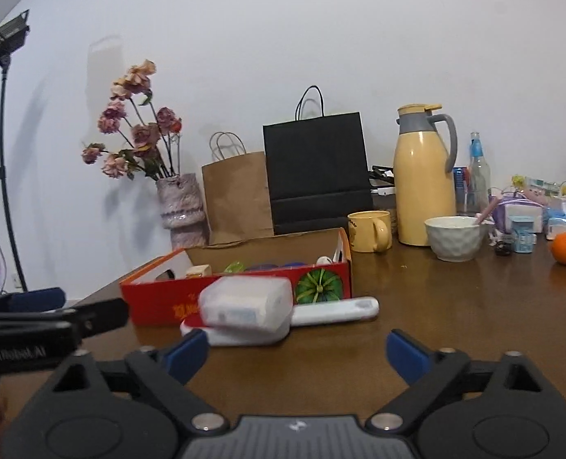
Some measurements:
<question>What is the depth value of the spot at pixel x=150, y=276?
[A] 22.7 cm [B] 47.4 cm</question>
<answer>B</answer>
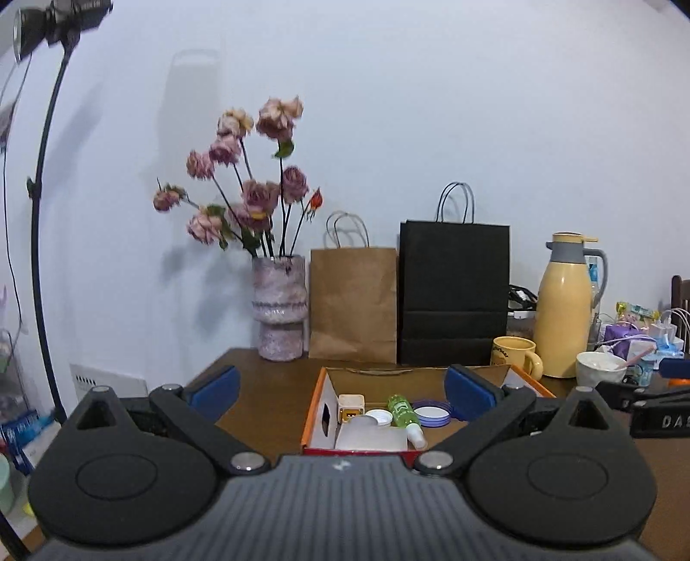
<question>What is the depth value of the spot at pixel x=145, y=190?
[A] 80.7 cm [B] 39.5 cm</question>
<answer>A</answer>
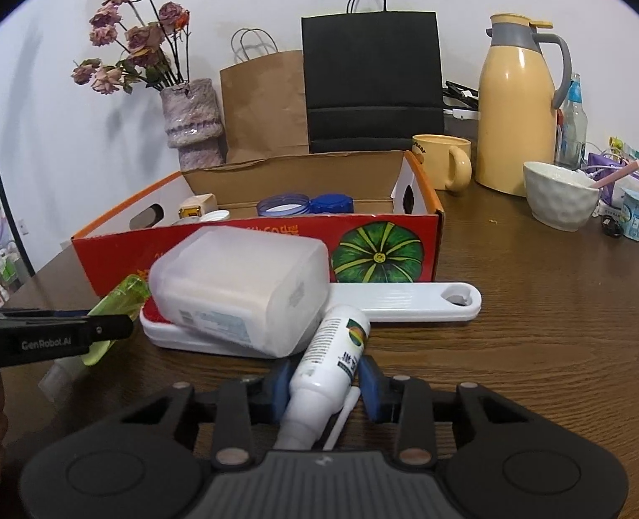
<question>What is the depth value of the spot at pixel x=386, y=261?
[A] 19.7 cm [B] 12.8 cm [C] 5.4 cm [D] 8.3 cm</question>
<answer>A</answer>
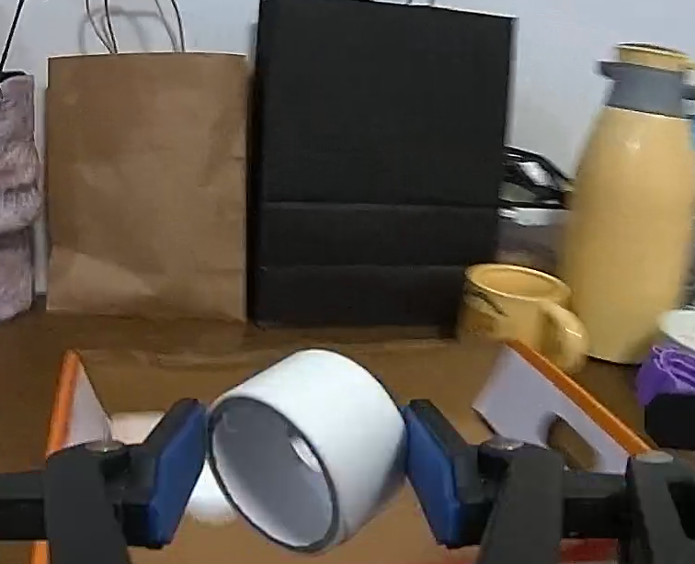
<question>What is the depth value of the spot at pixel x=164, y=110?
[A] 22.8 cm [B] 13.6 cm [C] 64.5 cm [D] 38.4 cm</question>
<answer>C</answer>
